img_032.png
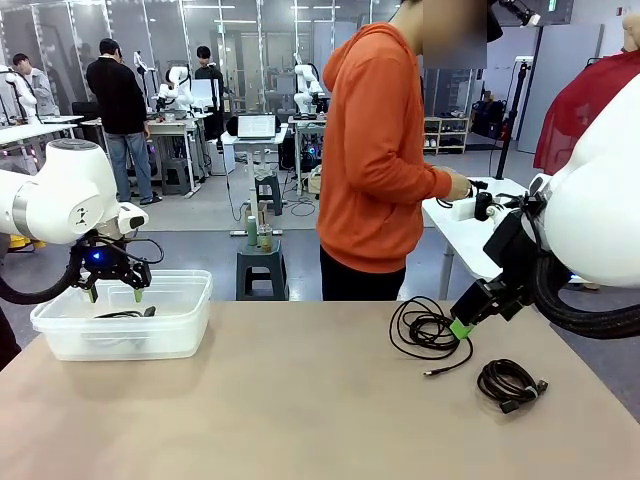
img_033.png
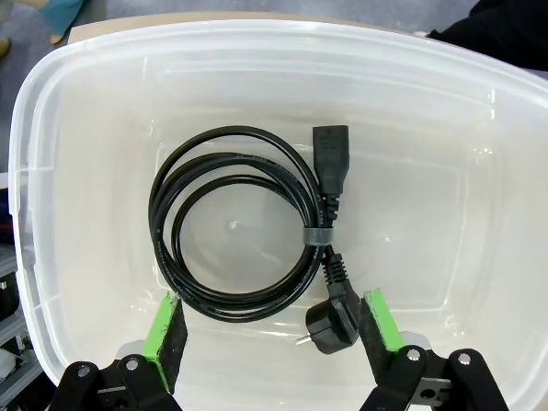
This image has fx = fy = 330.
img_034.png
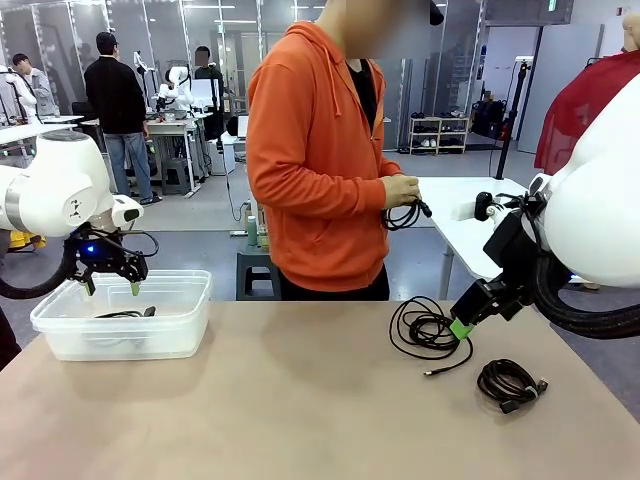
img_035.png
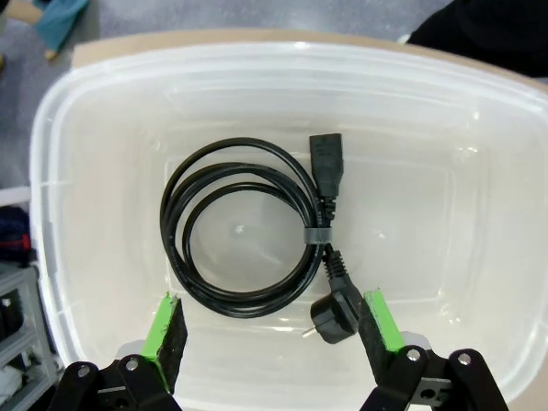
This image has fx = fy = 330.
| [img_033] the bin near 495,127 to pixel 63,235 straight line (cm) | 29.0 |
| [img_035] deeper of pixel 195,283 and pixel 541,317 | pixel 195,283 |
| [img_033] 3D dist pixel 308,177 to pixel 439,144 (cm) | 10.4 |
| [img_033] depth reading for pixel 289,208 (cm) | 23.7 |
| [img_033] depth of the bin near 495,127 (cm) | 18.7 |
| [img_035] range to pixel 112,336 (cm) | 21.9 |
